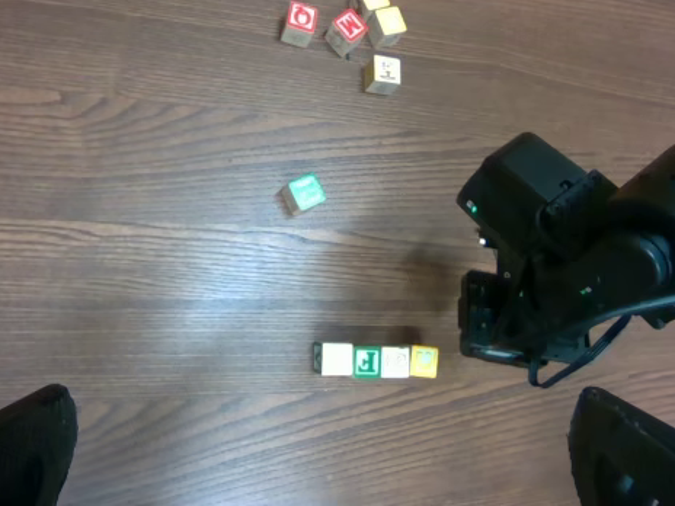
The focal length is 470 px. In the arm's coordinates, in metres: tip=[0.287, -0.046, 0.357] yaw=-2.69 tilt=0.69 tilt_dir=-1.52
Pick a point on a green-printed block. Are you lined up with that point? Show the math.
Green-printed block: pixel (367, 354)
Spot straight below the gripper: (193, 342)
Error right in the picture ≈ 0.162 m
Error up in the picture ≈ -0.010 m
Picture right, in the arm's axes = (cos(yaw), sin(yaw)) = (cos(-2.69), sin(-2.69)) = (-0.900, -0.436)
Picture up, in the arm's axes = (-sin(yaw), cos(yaw)) = (0.436, -0.900)
Move = error right * picture right + error up * picture up = 0.162 * (-0.900, -0.436) + (-0.010) * (0.436, -0.900) = (-0.150, -0.062) m
Target = tip + move = (0.287, -0.046) + (-0.150, -0.062) = (0.137, -0.108) m
Length of the move = sqrt((-0.150)^2 + (-0.062)^2) = 0.162 m
Lined up (within 0.02 m)? 0.162 >= 0.02, so no
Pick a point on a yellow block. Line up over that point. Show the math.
Yellow block: pixel (425, 355)
Spot straight below the gripper: (193, 342)
Error right in the picture ≈ 0.225 m
Error up in the picture ≈ -0.012 m
Picture right, in the arm's axes = (cos(yaw), sin(yaw)) = (cos(-2.69), sin(-2.69)) = (-0.900, -0.436)
Picture up, in the arm's axes = (-sin(yaw), cos(yaw)) = (0.436, -0.900)
Move = error right * picture right + error up * picture up = 0.225 * (-0.900, -0.436) + (-0.012) * (0.436, -0.900) = (-0.208, -0.087) m
Target = tip + move = (0.287, -0.046) + (-0.208, -0.087) = (0.079, -0.133) m
Length of the move = sqrt((-0.208)^2 + (-0.087)^2) = 0.225 m
Already lined up (within 0.02 m)? 0.225 >= 0.02, so no
